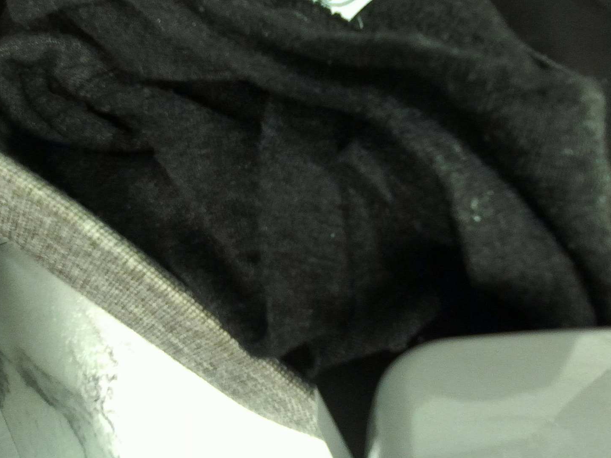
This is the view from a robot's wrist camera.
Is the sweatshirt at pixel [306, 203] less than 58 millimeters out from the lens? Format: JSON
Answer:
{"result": false}
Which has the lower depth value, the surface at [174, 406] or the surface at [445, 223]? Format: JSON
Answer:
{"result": "surface at [445, 223]"}
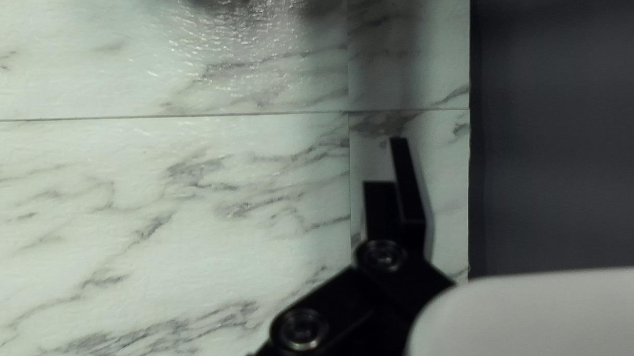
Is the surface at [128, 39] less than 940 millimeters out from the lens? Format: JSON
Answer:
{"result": true}
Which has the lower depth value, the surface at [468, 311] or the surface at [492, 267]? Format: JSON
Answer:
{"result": "surface at [468, 311]"}
